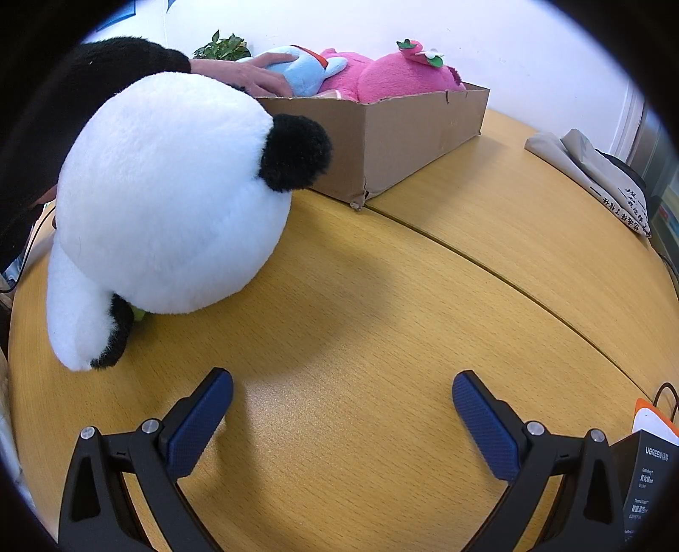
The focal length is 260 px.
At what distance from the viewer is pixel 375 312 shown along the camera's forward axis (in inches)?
5.34

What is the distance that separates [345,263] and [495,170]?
0.246 m

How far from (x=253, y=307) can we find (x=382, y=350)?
2.85 inches

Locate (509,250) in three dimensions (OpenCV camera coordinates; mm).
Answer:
(127, -33, 165)

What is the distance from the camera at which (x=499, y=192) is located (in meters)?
0.217

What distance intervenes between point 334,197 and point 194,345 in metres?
0.150

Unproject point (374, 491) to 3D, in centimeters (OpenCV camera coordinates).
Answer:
(1.4, 8.1, 8.4)

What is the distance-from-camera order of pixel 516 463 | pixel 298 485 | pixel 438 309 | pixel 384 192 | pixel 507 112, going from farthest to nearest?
1. pixel 507 112
2. pixel 384 192
3. pixel 438 309
4. pixel 298 485
5. pixel 516 463

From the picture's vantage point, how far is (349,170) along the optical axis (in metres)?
0.173

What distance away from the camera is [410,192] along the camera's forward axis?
20.6 centimetres

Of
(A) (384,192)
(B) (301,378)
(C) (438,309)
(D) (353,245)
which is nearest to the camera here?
(B) (301,378)

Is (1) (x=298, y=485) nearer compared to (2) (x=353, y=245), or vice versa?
(1) (x=298, y=485)

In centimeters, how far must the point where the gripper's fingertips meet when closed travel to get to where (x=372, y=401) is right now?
2.7

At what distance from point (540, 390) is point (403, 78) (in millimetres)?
320

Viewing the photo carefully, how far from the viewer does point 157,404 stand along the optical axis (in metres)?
0.102

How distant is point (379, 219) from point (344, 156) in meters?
0.053

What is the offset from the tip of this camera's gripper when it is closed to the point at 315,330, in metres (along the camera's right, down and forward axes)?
(-0.014, -0.018, 0.001)

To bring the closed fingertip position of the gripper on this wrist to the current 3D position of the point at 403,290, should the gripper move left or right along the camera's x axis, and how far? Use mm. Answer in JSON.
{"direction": "right", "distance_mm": 34}

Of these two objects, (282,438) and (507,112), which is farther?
(507,112)

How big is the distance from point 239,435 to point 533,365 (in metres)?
0.155

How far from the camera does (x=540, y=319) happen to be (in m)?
0.129

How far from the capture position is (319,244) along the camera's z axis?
16.7cm

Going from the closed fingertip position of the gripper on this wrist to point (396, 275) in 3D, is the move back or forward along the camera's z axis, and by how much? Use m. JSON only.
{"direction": "forward", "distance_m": 0.022}

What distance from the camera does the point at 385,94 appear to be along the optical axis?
0.238 meters

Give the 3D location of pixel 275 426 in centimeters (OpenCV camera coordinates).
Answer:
(-2.8, 5.8, 10.1)

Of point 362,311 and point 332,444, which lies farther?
point 362,311

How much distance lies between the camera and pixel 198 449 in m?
0.070
